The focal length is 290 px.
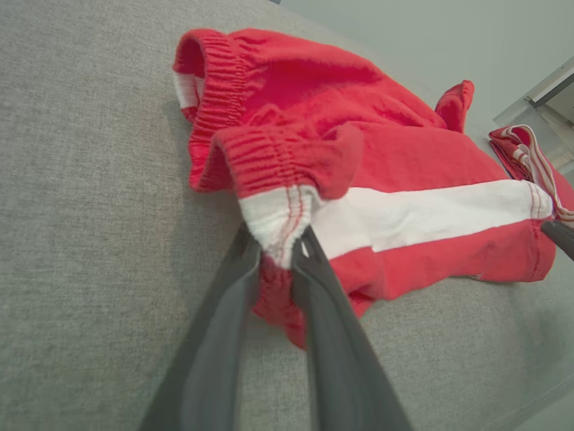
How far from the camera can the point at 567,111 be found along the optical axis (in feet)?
11.920

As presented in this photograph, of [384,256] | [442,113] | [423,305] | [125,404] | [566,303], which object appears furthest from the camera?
[566,303]

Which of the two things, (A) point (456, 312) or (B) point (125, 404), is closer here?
(B) point (125, 404)

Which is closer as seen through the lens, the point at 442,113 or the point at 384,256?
the point at 384,256

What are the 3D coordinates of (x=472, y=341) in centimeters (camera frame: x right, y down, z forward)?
(12.8, 8.7, 21.0)

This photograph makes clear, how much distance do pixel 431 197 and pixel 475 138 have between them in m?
0.277

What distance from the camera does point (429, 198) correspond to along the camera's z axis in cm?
20.8

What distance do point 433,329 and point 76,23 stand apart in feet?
0.950

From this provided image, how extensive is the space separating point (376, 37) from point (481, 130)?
48.2 cm

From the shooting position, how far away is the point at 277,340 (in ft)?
0.452

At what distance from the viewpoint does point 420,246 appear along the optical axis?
7.43 inches

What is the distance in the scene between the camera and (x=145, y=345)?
11.0cm

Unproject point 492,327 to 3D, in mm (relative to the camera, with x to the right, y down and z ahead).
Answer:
(155, 84, 230)

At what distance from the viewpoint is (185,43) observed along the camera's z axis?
0.135m

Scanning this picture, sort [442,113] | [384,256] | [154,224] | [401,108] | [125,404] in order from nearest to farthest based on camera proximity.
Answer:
1. [125,404]
2. [154,224]
3. [384,256]
4. [401,108]
5. [442,113]

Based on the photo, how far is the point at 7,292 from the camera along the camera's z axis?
0.305 ft

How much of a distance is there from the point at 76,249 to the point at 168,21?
182mm

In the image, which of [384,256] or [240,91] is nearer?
[240,91]

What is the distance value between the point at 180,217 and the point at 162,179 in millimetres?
22

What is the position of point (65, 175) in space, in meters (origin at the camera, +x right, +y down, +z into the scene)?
(-0.095, -0.017, 0.117)

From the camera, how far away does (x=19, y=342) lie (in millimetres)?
90

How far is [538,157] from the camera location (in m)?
0.389
